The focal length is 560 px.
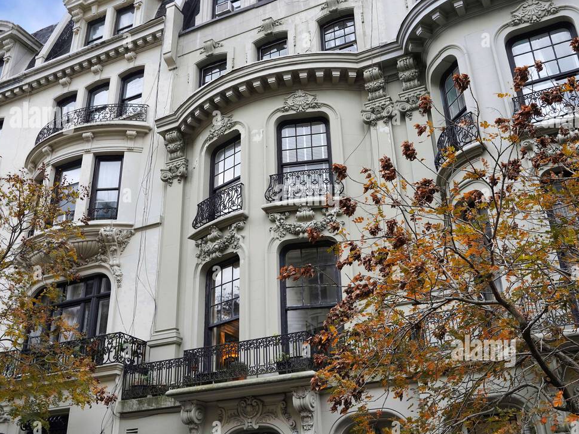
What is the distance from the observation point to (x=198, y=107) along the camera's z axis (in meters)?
18.6

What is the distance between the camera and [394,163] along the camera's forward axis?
15.4 m

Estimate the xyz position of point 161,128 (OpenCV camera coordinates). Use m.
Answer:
(-4.47, -3.10, 19.72)

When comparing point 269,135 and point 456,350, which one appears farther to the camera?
point 269,135

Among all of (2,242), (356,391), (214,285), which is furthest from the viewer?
(2,242)

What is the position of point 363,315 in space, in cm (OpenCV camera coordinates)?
(160, 213, 1196)

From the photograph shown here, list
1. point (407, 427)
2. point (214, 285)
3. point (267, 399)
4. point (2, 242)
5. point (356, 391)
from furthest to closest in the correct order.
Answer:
point (2, 242) > point (214, 285) > point (267, 399) > point (407, 427) > point (356, 391)

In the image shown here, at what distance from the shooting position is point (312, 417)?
41.6ft

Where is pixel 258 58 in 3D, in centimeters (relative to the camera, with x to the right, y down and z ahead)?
(-111, -571, 2013)

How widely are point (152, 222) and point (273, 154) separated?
15.4 ft

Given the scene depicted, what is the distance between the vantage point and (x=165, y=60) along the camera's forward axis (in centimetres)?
2136

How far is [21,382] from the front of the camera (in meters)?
13.0

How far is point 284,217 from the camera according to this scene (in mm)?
15561

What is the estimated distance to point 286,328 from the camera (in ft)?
47.5

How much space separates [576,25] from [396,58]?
4.92 metres

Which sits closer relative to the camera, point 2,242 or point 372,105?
point 372,105

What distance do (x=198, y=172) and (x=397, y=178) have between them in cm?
682

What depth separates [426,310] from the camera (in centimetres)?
788

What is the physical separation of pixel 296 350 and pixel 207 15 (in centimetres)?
1462

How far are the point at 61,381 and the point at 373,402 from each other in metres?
7.27

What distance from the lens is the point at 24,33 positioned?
89.2 feet

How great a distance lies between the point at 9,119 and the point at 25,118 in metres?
0.99

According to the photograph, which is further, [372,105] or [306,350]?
[372,105]
